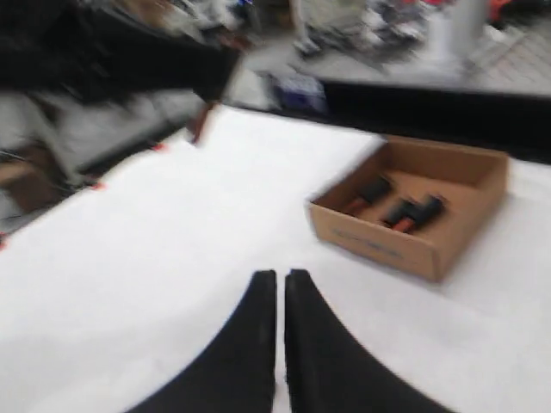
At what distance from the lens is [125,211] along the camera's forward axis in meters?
0.744

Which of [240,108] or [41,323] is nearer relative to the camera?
[41,323]

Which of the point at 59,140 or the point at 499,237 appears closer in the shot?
the point at 499,237

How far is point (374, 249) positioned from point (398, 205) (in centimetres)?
7.7

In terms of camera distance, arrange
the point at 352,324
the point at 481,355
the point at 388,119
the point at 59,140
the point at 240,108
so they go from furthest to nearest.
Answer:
the point at 59,140 → the point at 240,108 → the point at 388,119 → the point at 352,324 → the point at 481,355

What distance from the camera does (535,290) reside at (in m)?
0.351

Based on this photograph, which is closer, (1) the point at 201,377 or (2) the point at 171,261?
(1) the point at 201,377

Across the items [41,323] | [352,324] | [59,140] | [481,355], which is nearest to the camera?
[481,355]

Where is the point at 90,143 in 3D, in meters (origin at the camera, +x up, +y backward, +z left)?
(0.251, -2.418, 1.082)

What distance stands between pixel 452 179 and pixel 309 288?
440 millimetres

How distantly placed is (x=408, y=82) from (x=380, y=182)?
20.9cm

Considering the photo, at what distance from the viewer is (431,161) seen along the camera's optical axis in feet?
1.654

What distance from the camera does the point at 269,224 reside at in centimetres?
55.8

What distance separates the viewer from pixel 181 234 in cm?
61.5

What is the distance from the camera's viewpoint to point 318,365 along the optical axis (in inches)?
2.86

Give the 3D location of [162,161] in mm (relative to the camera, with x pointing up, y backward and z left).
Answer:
(54, -879, 246)

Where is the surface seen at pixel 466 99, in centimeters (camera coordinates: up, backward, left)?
(11.9, -57.2, -25.2)

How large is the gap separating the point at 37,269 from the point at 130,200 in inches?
7.24

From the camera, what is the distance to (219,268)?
519 millimetres

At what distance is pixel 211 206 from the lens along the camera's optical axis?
2.139 feet

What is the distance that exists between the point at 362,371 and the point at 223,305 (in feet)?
1.349

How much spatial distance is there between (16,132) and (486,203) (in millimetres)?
2443

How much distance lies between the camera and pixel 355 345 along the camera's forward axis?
80mm
